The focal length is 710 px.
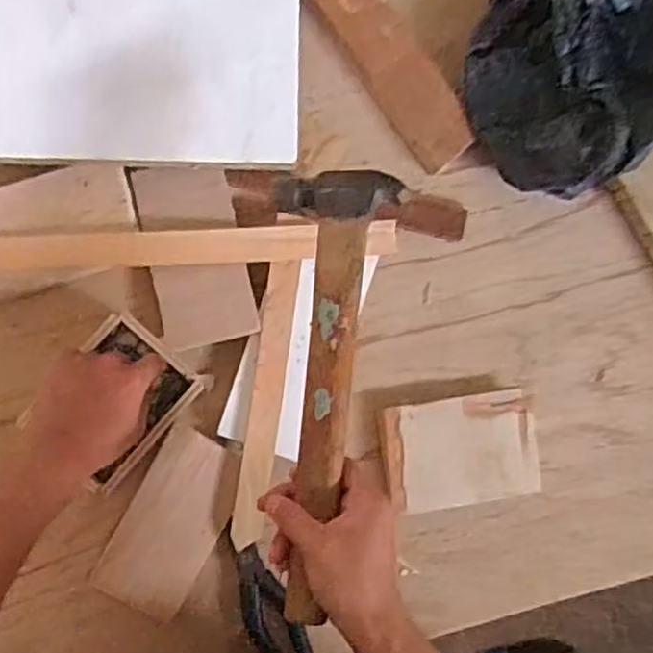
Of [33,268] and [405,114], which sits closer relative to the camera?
[33,268]

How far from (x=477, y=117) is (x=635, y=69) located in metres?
0.12

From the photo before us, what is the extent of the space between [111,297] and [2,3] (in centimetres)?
24.6

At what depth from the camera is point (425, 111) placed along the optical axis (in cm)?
69.5

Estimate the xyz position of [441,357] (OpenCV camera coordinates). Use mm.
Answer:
(101, 32, 680)

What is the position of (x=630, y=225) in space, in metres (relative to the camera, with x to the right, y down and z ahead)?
(0.268, -0.082, 0.727)

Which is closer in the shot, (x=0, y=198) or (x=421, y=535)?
(x=0, y=198)

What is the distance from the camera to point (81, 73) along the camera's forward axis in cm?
62.2

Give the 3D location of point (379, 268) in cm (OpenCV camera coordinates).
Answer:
(4.3, -4.6, 66.7)

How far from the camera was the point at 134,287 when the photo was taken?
62.8cm

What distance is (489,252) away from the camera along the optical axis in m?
0.70

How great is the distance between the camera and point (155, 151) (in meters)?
0.63

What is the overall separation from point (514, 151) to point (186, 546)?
447 millimetres

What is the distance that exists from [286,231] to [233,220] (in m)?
0.05

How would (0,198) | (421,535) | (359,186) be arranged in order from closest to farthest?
(359,186), (0,198), (421,535)

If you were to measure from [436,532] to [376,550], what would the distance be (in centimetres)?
21.8

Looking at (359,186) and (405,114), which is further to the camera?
(405,114)

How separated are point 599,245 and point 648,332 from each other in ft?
0.30

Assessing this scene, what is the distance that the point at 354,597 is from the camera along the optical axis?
0.45m

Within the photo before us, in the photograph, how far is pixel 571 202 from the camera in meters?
0.71

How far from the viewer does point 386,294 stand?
2.192ft

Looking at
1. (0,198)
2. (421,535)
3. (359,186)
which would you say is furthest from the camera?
(421,535)

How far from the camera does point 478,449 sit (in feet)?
2.18
